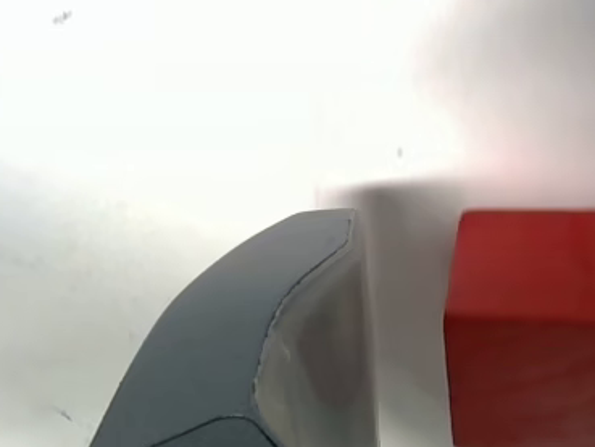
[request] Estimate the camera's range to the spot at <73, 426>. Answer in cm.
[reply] 25.1
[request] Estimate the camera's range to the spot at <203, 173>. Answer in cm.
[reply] 16.6
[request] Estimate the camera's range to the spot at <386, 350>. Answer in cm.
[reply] 18.1
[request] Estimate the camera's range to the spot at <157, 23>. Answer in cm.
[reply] 14.9
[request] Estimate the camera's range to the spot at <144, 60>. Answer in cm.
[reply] 15.5
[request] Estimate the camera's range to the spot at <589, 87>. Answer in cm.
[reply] 12.6
